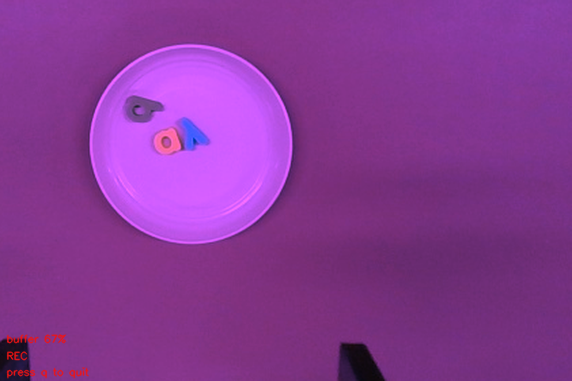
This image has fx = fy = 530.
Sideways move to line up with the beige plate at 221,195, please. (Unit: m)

Right: 0.013 m.

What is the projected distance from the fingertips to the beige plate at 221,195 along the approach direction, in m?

0.383 m.

